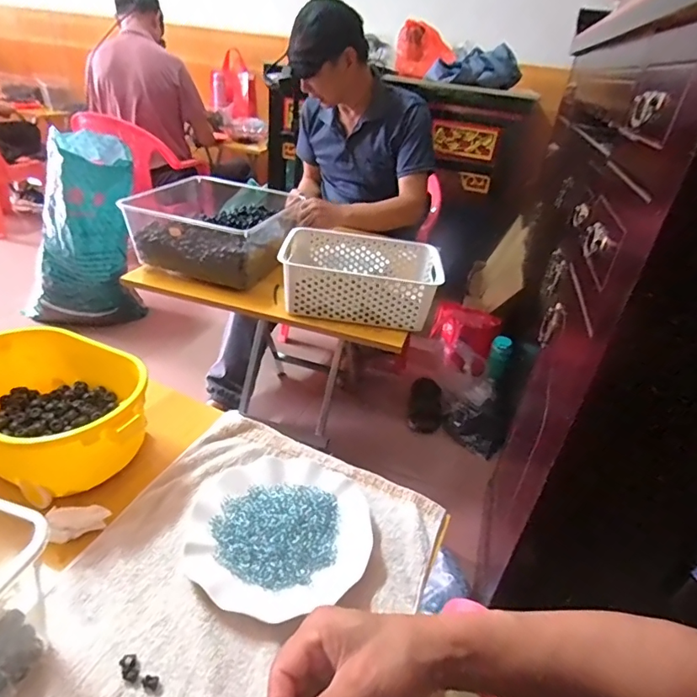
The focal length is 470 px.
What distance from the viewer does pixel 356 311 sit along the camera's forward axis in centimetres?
89.2

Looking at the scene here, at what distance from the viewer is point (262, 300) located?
984 mm

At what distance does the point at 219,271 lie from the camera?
95.0 cm

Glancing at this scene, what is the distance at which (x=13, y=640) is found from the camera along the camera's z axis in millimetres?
370

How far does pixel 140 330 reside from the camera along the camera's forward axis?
1800 millimetres

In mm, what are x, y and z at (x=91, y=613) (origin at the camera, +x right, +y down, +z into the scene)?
(-228, 235, 418)

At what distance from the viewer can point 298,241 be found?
1025 millimetres

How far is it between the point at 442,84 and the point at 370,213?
66.3 centimetres

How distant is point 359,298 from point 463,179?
1079 mm

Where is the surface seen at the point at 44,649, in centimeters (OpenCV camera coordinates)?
(-24.1, 23.8, 37.3)

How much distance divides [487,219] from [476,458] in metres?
0.94

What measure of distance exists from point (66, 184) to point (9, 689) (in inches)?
55.99

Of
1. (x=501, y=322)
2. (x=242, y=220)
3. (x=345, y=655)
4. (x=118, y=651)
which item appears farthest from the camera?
(x=501, y=322)

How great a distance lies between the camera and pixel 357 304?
0.88 meters

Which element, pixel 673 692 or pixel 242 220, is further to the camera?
pixel 242 220

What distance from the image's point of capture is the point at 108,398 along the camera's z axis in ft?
1.94

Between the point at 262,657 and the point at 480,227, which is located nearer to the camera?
the point at 262,657

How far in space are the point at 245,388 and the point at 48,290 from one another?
2.807 ft

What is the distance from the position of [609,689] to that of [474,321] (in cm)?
137.1

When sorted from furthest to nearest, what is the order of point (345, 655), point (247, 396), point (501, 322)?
point (501, 322) > point (247, 396) > point (345, 655)

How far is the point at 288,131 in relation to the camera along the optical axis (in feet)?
5.92

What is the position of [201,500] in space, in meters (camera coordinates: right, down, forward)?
(-0.157, 0.162, 0.503)

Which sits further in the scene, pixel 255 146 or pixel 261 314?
pixel 255 146
